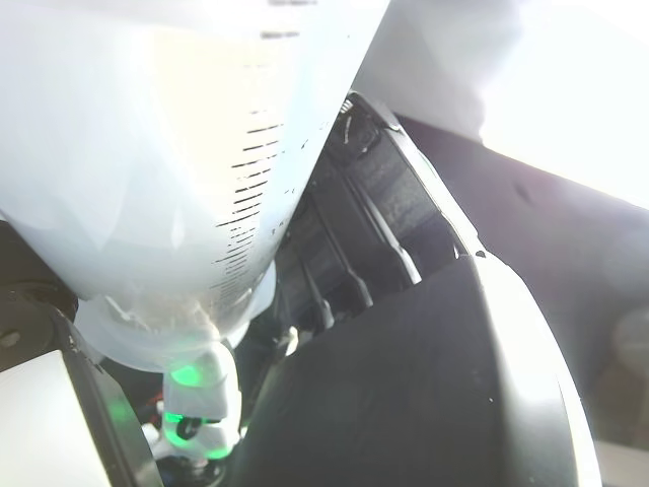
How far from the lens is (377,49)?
39.7 centimetres

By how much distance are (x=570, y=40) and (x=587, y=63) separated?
3.1 centimetres

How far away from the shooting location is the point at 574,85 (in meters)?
0.355

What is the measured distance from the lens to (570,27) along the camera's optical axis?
0.317 m

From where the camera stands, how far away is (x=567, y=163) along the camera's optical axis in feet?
1.390

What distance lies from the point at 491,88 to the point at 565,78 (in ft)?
0.242

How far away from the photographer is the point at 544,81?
36.1 centimetres

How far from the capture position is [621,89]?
342 millimetres

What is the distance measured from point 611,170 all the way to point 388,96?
294mm

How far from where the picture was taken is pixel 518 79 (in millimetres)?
367

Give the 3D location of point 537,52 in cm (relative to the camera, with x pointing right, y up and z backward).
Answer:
(19.7, 21.4, -34.1)

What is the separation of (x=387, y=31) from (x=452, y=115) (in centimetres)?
12.4

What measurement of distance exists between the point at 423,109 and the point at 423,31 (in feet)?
0.300

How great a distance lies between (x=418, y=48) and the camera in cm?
37.4

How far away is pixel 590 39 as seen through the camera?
0.319 metres

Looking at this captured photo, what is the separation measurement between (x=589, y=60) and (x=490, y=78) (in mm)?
95

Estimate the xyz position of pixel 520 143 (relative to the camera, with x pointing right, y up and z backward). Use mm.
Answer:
(221, 147, -425)

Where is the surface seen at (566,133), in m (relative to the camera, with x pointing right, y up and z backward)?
(0.261, 0.150, -0.395)
